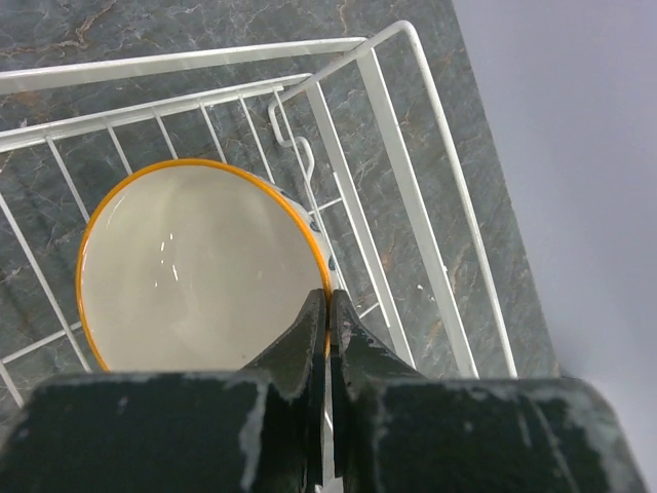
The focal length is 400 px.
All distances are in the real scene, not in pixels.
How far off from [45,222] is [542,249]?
584mm

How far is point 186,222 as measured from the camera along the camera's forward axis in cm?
16.8

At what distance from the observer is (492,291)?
228 millimetres

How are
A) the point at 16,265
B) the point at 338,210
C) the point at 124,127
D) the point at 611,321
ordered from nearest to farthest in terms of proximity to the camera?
the point at 16,265 < the point at 124,127 < the point at 338,210 < the point at 611,321

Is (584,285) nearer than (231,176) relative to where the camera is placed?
No

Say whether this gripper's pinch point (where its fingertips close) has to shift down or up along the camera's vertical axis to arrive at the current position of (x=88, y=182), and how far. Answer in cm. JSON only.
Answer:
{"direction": "up", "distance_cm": 5.6}

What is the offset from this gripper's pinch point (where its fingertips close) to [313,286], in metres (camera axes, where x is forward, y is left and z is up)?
(0.008, 0.006, 0.003)

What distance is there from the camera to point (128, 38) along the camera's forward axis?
0.813 feet

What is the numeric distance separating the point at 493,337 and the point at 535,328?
0.117 metres

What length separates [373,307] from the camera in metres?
0.363

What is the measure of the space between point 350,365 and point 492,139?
51.7 cm

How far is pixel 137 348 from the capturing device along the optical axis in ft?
0.563

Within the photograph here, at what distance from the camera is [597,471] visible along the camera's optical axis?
0.029 meters

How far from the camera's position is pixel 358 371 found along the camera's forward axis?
7.7cm

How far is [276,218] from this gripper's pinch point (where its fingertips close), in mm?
37

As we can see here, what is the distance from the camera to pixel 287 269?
6.39 inches

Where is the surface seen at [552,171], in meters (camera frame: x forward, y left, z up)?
(0.525, -0.288, 0.099)

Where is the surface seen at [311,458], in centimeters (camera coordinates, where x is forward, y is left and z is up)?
(6.0, 0.4, -3.2)

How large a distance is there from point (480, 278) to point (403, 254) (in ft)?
0.465

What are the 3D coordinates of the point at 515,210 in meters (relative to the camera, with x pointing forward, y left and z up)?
(0.574, -0.260, 0.051)

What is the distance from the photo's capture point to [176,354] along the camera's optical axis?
0.175 m

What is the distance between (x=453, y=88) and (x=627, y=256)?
1.024 ft

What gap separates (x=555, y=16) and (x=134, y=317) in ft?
1.755

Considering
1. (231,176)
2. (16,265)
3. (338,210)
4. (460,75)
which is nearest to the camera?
(231,176)

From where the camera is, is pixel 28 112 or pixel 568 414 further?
pixel 28 112

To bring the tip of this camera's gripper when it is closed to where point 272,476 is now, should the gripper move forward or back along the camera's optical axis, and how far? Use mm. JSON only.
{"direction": "back", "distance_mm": 110}

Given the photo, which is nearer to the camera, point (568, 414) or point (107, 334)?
point (568, 414)
